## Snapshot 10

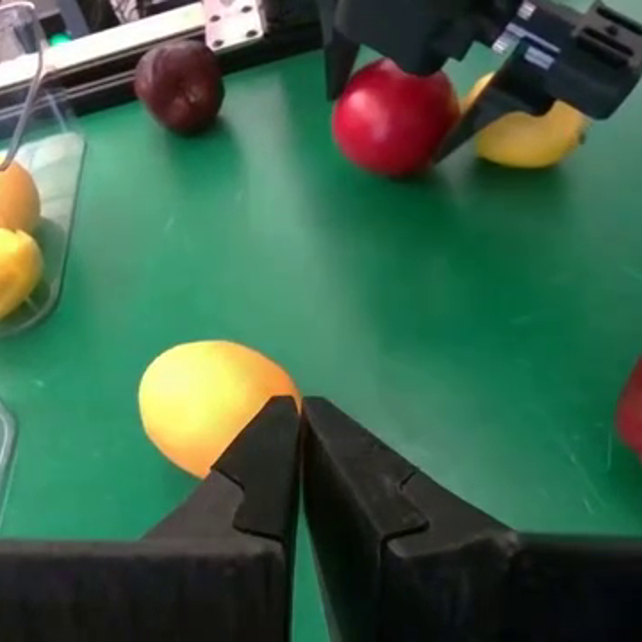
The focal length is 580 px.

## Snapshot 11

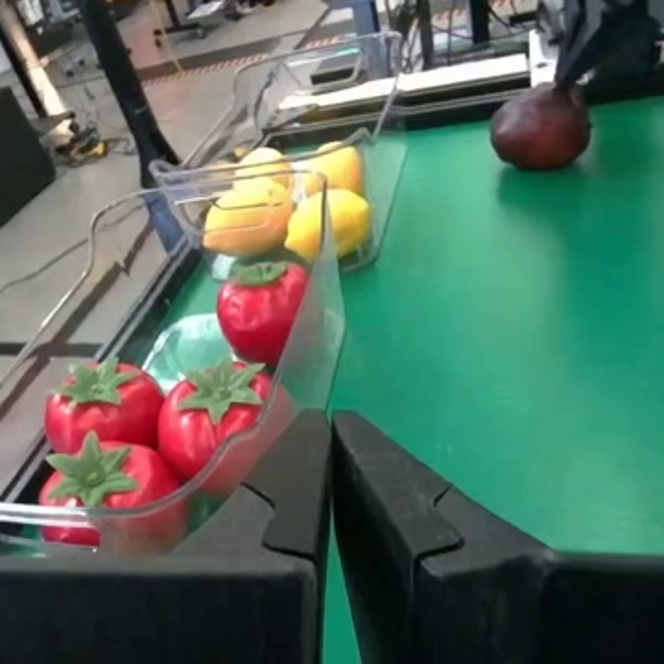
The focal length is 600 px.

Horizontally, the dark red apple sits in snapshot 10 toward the left.
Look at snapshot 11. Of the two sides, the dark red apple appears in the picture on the right.
